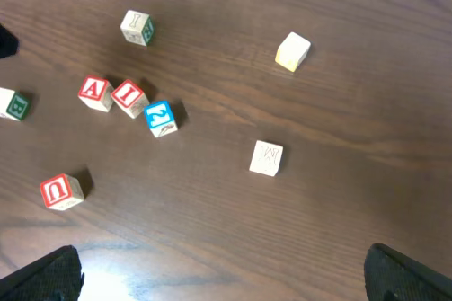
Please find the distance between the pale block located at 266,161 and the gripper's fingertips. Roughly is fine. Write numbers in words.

Nine inches

